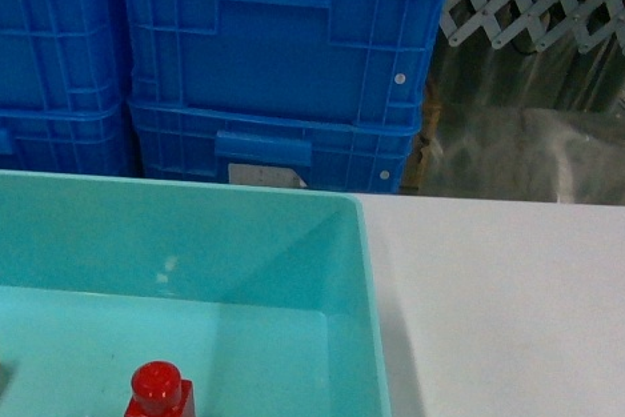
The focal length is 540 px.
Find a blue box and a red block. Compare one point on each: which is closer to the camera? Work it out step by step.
Blue box: pixel (280, 31), depth ≈ 50.5 cm
Red block: pixel (161, 412), depth ≈ 28.4 cm
Compare the depths: 28.4 < 50.5
Answer: red block
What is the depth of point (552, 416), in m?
0.354
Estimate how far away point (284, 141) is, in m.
0.565
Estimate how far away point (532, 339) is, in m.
0.406
